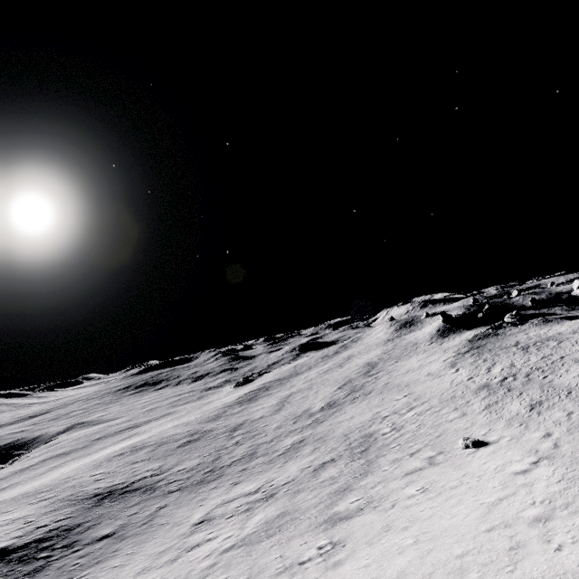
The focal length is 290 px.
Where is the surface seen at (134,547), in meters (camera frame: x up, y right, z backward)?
(-18.36, -11.03, -20.58)

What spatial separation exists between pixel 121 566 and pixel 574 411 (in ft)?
101

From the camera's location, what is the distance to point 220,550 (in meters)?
17.2

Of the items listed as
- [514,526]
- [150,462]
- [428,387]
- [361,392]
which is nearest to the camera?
[514,526]

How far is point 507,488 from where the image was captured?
1351 centimetres

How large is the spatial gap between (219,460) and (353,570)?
27.2m

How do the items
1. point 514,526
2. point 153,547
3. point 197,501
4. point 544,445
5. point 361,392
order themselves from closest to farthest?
1. point 514,526
2. point 544,445
3. point 153,547
4. point 197,501
5. point 361,392

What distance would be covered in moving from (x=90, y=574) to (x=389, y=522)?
64.6ft

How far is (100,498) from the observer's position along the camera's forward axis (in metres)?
30.0

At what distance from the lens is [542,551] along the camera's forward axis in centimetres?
907

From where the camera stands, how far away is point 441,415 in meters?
27.1

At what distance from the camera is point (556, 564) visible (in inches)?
331

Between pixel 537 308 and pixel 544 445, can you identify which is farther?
pixel 537 308

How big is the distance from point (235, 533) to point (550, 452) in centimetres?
1914

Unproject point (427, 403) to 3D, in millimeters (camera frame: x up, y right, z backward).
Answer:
(-12470, 15153, -31797)

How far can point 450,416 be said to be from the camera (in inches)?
1027

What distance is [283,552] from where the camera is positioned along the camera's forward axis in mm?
14562

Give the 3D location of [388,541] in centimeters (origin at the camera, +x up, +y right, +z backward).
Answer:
(-1087, 427, -1249)

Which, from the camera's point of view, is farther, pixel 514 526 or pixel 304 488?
pixel 304 488

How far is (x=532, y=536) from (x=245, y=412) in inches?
2124

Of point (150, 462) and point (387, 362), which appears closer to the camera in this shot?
point (150, 462)

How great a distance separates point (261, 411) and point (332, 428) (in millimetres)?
23672

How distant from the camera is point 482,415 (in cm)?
2372
